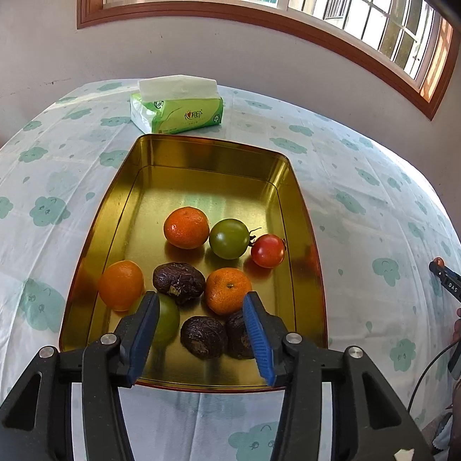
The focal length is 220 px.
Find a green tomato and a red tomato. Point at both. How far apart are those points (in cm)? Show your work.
Green tomato: pixel (229, 239), depth ≈ 18.3 cm
Red tomato: pixel (269, 248), depth ≈ 18.7 cm
Gap in the image plane ≈ 3.7 cm
Depth gap = 18.7 − 18.3 = 0.4 cm
Distance = √(gap in the image plane² + depth gap²) = √(3.7² + 0.4²) = 3.7 cm
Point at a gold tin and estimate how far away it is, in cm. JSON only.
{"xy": [166, 173], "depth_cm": 25.9}
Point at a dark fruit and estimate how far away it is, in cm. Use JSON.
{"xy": [202, 335], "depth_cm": 13.8}
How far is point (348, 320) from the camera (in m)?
0.180
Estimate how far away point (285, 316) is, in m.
0.179
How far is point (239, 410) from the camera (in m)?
0.132
